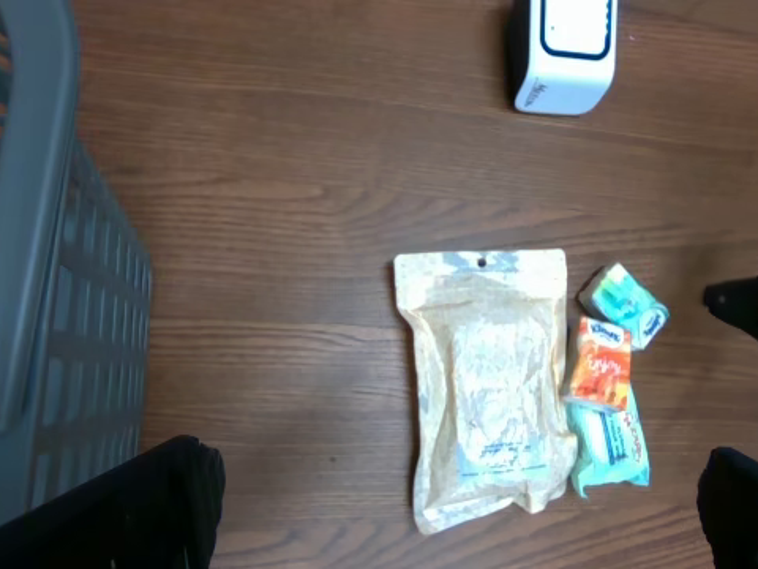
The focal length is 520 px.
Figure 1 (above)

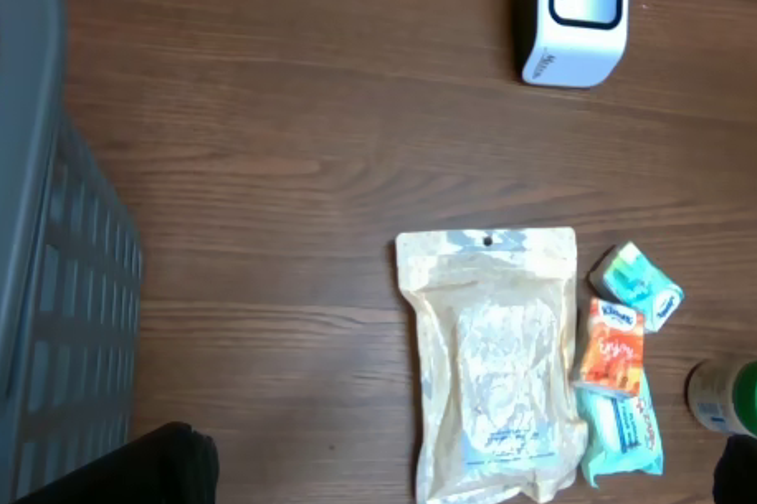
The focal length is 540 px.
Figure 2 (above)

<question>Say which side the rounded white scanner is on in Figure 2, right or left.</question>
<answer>right</answer>
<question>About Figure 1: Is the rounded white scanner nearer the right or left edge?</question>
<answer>right</answer>
